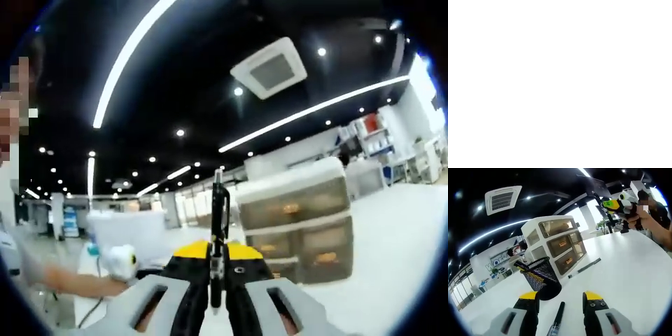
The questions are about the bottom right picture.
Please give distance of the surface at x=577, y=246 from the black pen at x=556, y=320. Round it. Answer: 31 centimetres
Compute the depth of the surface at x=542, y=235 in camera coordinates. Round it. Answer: 24 centimetres
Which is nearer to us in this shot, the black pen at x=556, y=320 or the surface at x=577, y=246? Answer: the black pen at x=556, y=320
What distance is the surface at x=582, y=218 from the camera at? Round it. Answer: 412 centimetres
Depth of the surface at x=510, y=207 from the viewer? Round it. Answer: 167 centimetres
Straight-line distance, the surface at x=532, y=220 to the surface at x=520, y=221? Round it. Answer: 378 centimetres
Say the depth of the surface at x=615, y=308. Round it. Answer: 7 centimetres
